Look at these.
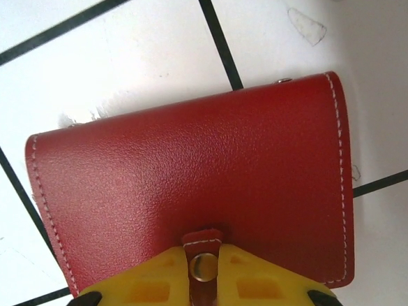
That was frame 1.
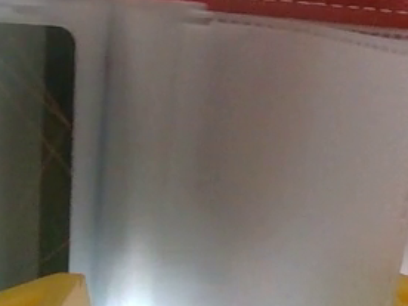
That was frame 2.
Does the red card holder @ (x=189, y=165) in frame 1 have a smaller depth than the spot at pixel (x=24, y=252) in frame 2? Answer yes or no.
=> yes
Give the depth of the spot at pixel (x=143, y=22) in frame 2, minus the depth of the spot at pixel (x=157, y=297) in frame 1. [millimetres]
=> 29
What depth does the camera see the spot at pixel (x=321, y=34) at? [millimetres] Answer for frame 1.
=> 98
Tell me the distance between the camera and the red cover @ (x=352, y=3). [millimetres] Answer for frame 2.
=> 101
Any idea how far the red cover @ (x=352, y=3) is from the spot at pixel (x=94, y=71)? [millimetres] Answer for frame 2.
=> 47
